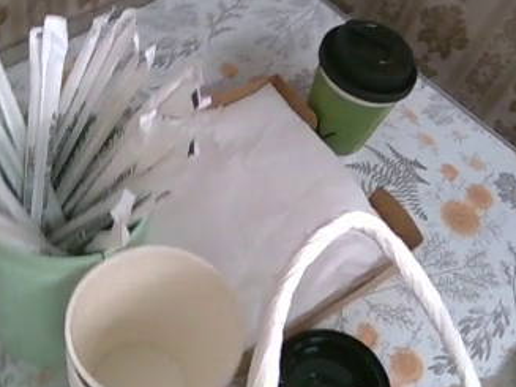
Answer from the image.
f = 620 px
Turn this picture through a half turn: is the black lid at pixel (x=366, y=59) then on the left or right of it? Answer: left
Laying a cloth over one half of the frame, left or right, which half leaves the black lid covered? Answer: right
